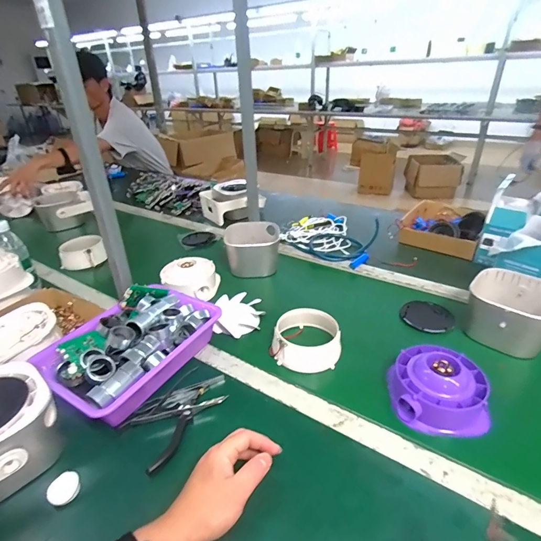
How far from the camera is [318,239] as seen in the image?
1.042 m

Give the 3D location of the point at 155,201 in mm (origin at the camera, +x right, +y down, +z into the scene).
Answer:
(-470, -284, 1410)

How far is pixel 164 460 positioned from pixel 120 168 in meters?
1.795

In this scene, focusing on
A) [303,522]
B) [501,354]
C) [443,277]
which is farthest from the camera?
[443,277]

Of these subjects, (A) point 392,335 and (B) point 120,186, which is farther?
(B) point 120,186

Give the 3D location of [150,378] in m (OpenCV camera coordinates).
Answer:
(-0.181, 0.163, 0.523)

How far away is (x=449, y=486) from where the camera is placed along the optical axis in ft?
1.419

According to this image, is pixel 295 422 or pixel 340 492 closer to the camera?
pixel 340 492

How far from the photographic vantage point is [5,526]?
1.363 feet

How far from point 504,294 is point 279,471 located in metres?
0.579

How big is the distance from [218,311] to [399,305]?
40.8cm

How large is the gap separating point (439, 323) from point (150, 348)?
571 mm

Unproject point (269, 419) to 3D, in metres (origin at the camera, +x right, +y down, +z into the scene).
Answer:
(-0.001, 0.223, 0.517)

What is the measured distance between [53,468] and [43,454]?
0.094 feet

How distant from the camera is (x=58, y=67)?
0.519 m

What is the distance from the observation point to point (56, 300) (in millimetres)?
752

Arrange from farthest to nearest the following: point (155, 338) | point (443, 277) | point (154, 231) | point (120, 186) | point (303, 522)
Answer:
point (154, 231) → point (120, 186) → point (443, 277) → point (155, 338) → point (303, 522)

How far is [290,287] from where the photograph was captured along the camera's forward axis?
0.871 meters

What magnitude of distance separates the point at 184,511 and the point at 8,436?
23.5 cm

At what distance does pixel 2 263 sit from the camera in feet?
2.331

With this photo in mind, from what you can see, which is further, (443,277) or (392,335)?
(443,277)

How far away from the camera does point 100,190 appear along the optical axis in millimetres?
621

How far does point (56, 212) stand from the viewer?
121.2 cm
